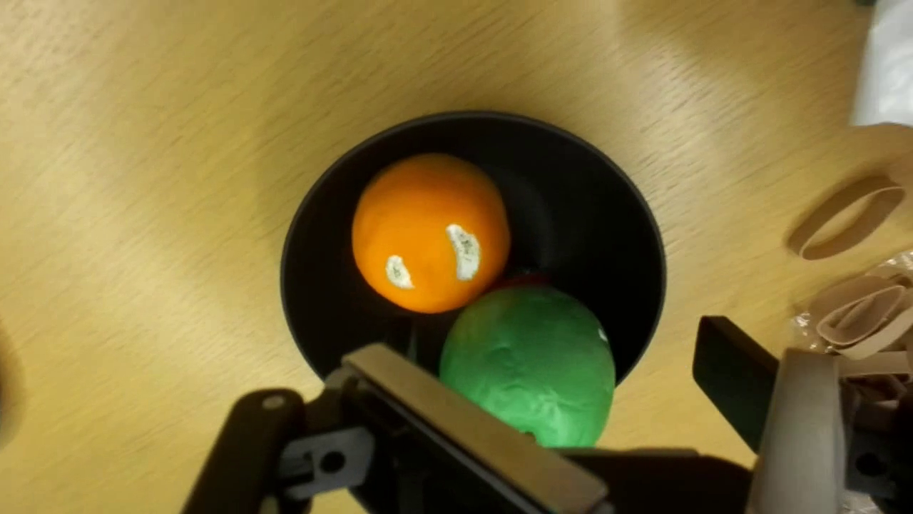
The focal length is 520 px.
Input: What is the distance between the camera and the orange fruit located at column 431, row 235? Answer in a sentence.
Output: The camera is separated from the orange fruit located at column 431, row 235 by 21.3 cm.
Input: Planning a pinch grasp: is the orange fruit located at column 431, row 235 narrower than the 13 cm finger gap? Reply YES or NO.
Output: YES
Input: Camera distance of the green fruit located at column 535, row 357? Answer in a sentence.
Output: The green fruit located at column 535, row 357 sits 20.2 cm from the camera.
